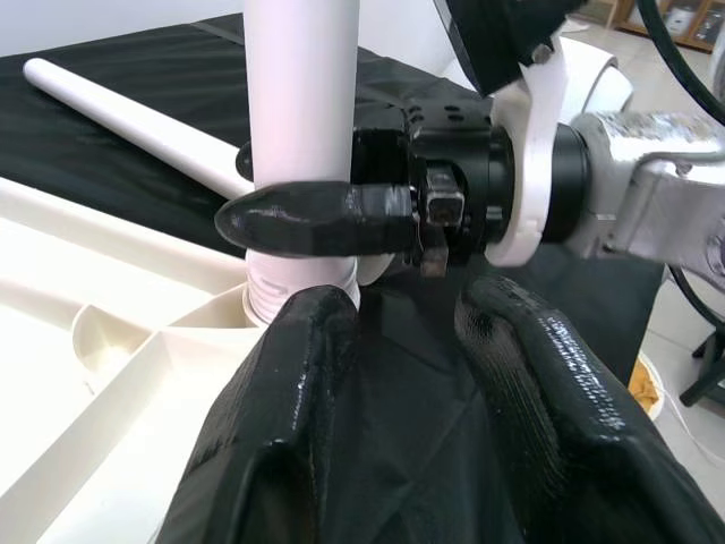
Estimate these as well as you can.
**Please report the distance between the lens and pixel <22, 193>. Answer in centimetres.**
27.2 centimetres

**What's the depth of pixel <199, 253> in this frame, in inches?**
9.6 inches

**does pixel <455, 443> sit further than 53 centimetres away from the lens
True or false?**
False

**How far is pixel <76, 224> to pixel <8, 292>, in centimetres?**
5.3 centimetres

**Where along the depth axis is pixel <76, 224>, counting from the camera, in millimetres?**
262 millimetres

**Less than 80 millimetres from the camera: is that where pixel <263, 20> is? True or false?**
False

